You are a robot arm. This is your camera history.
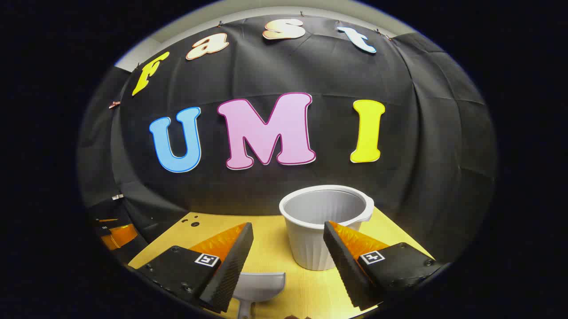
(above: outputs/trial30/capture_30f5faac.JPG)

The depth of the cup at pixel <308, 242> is 26 cm.
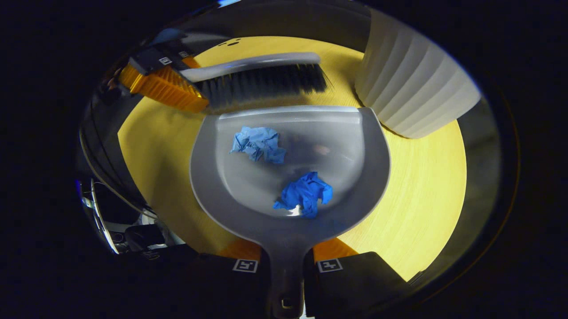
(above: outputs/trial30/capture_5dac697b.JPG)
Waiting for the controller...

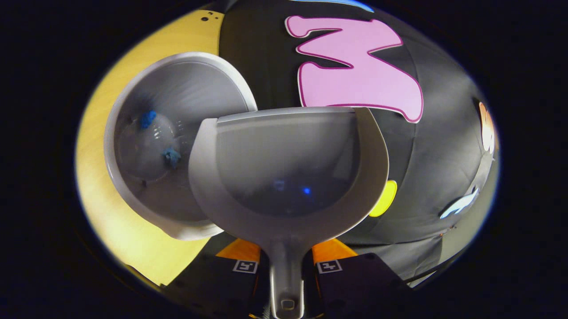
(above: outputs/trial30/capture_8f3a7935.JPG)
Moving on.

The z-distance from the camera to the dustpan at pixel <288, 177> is 16 cm.
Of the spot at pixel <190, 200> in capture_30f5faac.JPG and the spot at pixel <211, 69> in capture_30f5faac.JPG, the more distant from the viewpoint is the spot at pixel <190, 200> in capture_30f5faac.JPG.
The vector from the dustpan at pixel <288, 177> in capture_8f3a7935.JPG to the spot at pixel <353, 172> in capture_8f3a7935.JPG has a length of 7 cm.
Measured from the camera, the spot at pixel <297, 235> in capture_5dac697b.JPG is 11 cm away.
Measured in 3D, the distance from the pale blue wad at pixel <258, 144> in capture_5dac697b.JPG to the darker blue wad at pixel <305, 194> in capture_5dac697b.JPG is 8 cm.
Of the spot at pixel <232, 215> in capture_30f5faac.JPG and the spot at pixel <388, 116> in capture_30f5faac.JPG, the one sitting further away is the spot at pixel <232, 215> in capture_30f5faac.JPG.
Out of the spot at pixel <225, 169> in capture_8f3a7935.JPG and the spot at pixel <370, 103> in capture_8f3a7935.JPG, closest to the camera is the spot at pixel <225, 169> in capture_8f3a7935.JPG.
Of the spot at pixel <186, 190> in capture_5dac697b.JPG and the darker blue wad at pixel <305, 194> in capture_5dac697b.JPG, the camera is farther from the spot at pixel <186, 190> in capture_5dac697b.JPG.
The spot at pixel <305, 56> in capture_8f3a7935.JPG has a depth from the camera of 26 cm.
